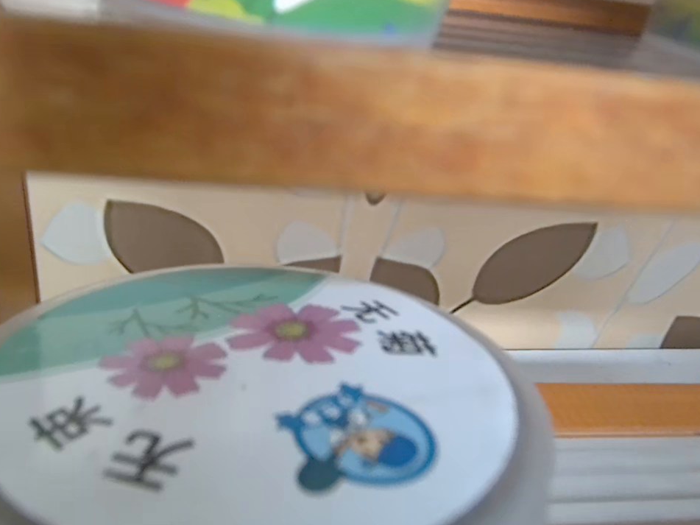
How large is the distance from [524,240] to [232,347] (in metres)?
0.446

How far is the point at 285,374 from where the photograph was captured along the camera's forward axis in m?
0.072

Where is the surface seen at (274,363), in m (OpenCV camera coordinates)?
(-0.012, 0.014, 0.073)

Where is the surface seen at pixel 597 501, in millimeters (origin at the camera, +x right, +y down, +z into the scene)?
(164, 155, 402)

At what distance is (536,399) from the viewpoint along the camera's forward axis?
3.16 inches

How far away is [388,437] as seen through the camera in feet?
0.215

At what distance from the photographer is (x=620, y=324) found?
1.914ft

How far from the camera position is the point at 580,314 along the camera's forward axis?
0.559 meters

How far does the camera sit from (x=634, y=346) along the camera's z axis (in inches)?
23.90

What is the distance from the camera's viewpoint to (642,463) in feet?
1.465

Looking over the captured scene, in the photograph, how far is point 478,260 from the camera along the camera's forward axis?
48.4cm

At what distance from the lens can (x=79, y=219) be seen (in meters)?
0.340

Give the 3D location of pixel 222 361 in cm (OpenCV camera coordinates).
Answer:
(-1.9, 1.4, 7.1)

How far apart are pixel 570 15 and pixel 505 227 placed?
0.354m
